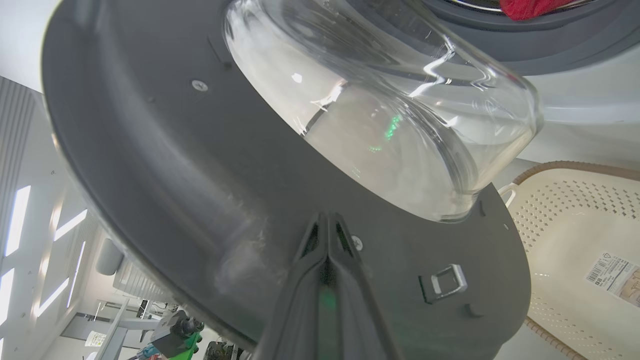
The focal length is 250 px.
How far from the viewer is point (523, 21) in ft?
0.980

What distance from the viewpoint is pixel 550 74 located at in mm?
288

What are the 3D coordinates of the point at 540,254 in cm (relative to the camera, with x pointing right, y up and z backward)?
(35.0, -8.6, -37.4)

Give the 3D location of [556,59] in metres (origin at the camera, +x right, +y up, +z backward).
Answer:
(0.279, 0.165, -0.271)

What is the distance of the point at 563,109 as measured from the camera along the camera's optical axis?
0.325m

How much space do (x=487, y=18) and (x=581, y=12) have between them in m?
0.104

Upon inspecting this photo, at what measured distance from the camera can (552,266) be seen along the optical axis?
0.367 m

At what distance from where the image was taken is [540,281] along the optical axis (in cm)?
37.3

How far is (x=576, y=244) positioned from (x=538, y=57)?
0.279 meters

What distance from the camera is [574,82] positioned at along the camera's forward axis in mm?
276

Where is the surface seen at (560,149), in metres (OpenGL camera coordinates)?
(0.435, 0.091, -0.422)

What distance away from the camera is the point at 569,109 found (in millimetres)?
317

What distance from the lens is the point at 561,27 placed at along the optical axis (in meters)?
0.277

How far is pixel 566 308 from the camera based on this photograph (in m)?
0.355
